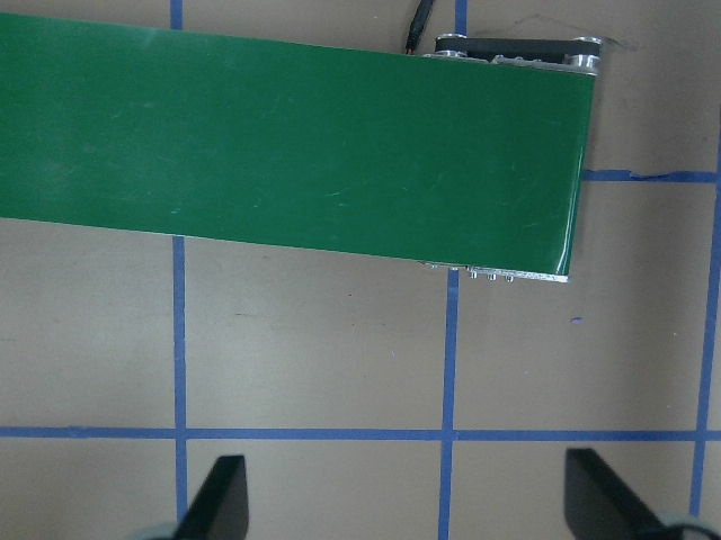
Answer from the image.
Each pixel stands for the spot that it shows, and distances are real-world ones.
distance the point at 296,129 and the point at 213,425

28.1 cm

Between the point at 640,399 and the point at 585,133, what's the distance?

26.1 cm

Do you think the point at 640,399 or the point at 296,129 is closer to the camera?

the point at 296,129

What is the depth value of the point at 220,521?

11.9 cm

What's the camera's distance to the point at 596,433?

48.9 cm

